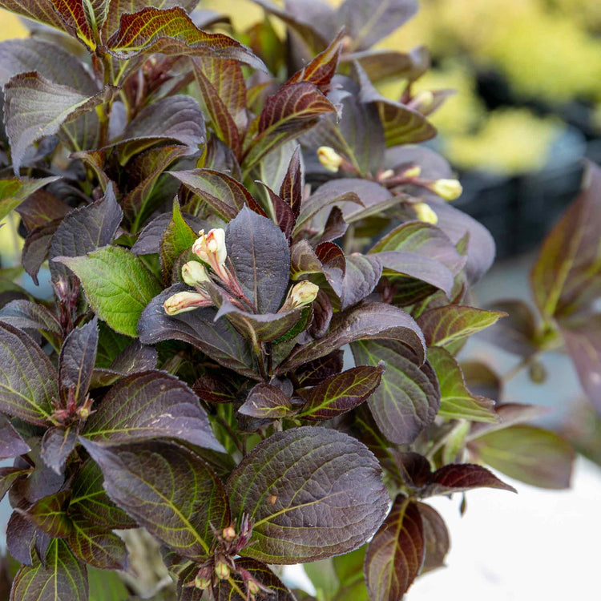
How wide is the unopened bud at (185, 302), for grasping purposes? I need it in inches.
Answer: 0.3 in
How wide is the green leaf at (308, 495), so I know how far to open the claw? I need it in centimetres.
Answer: 5.6 cm
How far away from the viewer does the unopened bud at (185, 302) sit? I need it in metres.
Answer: 0.459 m
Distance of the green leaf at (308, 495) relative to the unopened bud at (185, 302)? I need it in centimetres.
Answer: 9.8 cm
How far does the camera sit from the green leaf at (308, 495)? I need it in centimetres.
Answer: 46.7 cm
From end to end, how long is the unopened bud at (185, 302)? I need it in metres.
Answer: 0.020 m
